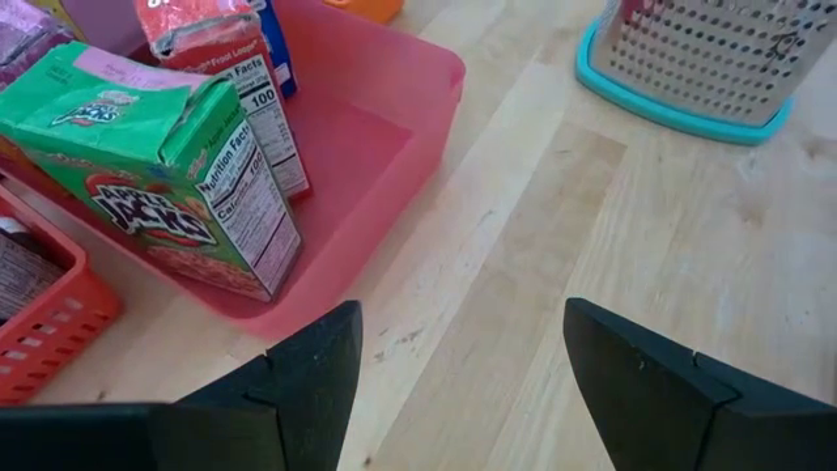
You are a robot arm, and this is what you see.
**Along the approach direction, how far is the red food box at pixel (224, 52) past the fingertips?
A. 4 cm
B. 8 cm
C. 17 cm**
B

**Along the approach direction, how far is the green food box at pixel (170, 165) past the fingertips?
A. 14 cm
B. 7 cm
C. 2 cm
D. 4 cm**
D

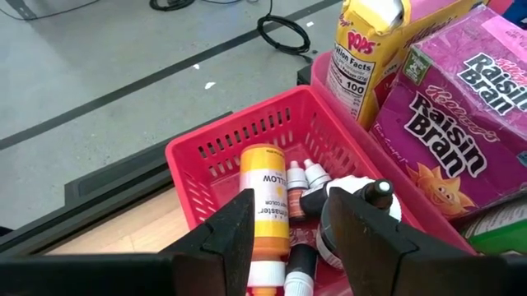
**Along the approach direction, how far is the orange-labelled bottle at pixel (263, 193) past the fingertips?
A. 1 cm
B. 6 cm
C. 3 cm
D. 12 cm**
B

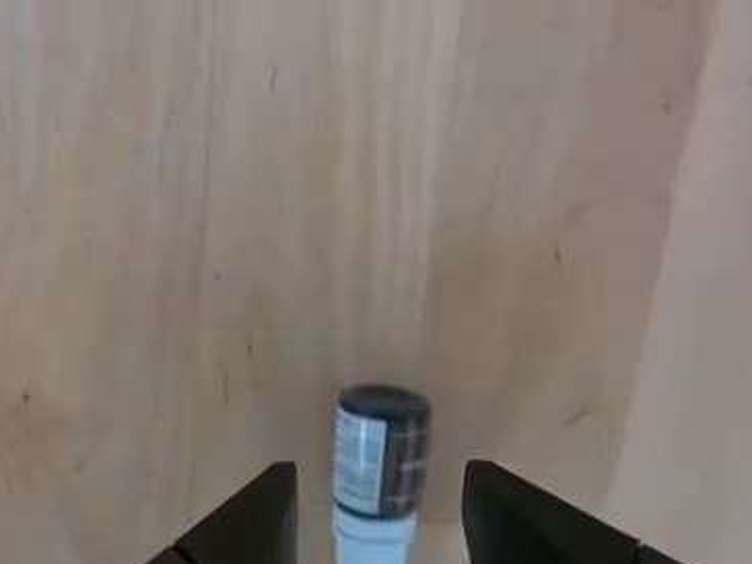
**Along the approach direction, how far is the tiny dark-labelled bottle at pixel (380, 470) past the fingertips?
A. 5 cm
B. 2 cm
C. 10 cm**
B

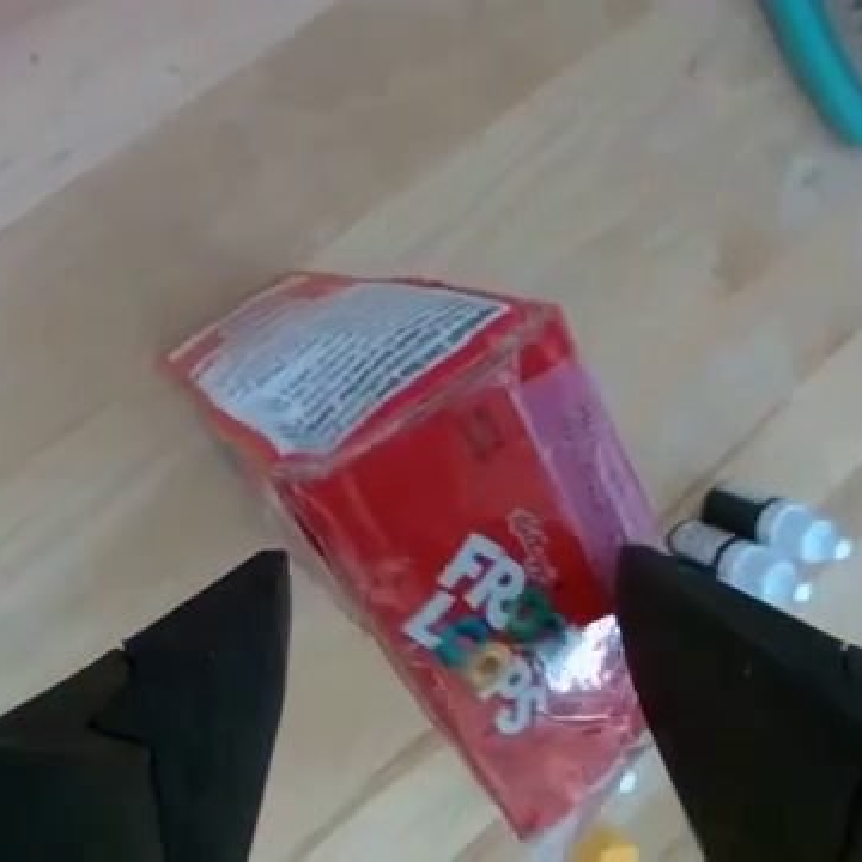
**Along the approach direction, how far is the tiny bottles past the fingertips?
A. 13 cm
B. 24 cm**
A

